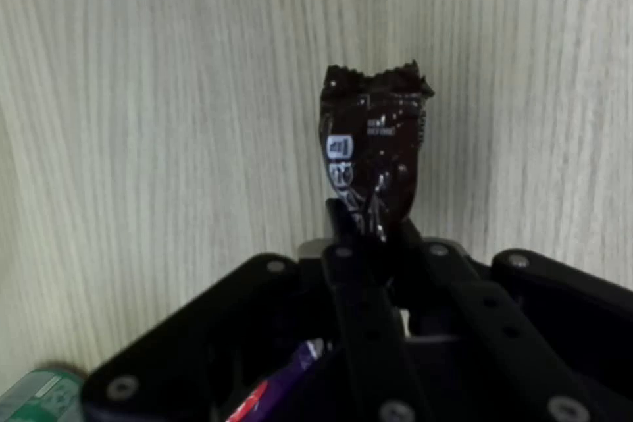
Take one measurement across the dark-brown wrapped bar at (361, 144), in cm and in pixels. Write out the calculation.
Real size ≈ 2.8 cm
Opposite edges: (320, 137), (418, 155)
Size in the image = √((418 - 320)² + (155 - 137)²) = 100 px
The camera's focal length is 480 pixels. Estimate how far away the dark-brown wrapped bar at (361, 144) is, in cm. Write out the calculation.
Depth = focal length · real size / size in the image = 480 · 2.8 / 100 = 13.4 cm
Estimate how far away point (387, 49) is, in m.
0.199
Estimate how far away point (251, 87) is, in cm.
21.5
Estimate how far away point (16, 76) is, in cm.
24.2
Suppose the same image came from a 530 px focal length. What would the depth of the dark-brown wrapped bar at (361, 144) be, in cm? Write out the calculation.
Depth = focal length · real size / size in the image = 530 · 2.8 / 100 = 14.8 cm
